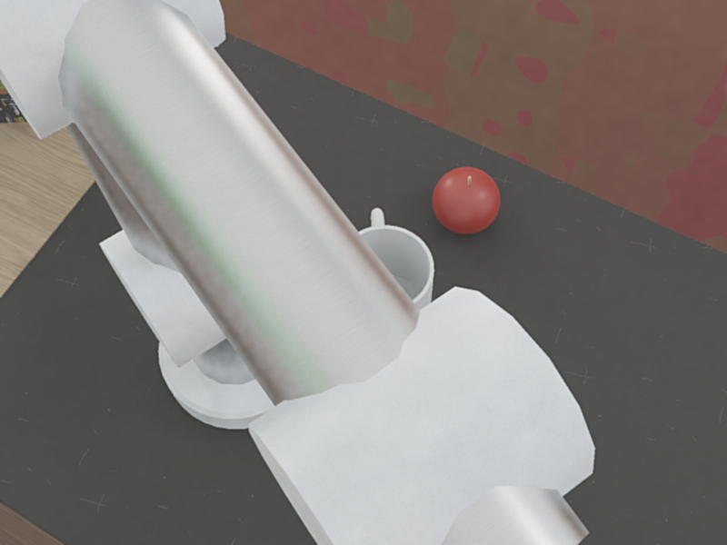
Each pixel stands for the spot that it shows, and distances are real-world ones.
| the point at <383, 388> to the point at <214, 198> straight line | 12 cm |
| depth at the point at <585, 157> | 134 cm |
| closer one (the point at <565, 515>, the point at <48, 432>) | the point at <565, 515> |
